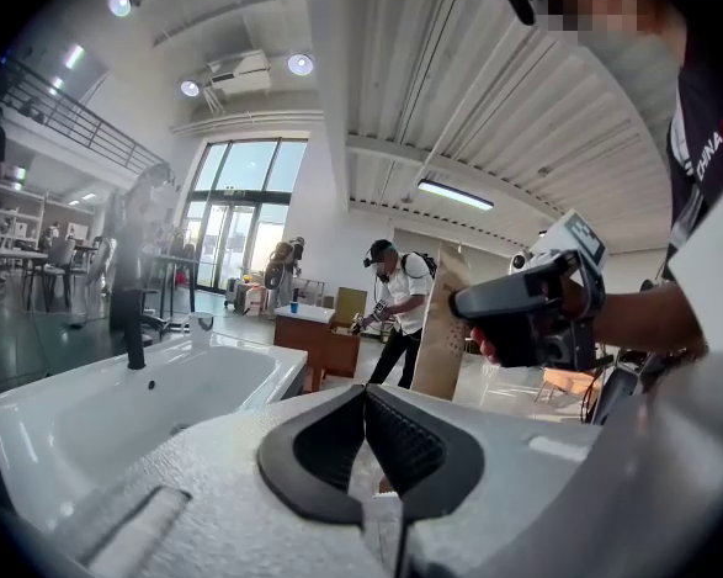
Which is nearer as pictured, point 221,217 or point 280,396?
point 280,396

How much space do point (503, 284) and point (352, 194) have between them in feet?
12.96

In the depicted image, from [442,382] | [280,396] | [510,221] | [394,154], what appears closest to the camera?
[442,382]

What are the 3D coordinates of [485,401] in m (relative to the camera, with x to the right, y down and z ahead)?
(1.441, 1.303, 1.705)

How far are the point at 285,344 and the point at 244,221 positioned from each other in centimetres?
423.8

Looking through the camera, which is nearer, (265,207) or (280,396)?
(280,396)

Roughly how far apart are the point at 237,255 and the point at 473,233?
18.969 feet

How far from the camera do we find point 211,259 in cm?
403.6

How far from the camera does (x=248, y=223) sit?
13.503 ft

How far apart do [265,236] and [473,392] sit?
16.438 feet

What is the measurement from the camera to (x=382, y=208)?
3829mm

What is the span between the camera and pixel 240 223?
13.485 ft

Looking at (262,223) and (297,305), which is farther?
(262,223)

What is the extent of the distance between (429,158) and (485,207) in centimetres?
117.2

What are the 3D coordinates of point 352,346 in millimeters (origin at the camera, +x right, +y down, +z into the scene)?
(-66, 432, 1347)

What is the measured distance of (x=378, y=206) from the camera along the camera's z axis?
12.541ft

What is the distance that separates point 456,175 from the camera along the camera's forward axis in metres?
2.03

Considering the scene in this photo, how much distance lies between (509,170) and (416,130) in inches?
52.94

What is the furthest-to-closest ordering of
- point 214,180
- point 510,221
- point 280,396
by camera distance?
1. point 214,180
2. point 510,221
3. point 280,396

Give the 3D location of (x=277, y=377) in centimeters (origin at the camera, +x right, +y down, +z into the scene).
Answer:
(-20.5, 21.5, 40.7)

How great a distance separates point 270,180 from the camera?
4103 mm

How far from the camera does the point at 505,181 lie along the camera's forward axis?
200.7 centimetres

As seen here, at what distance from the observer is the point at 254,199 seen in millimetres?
4069
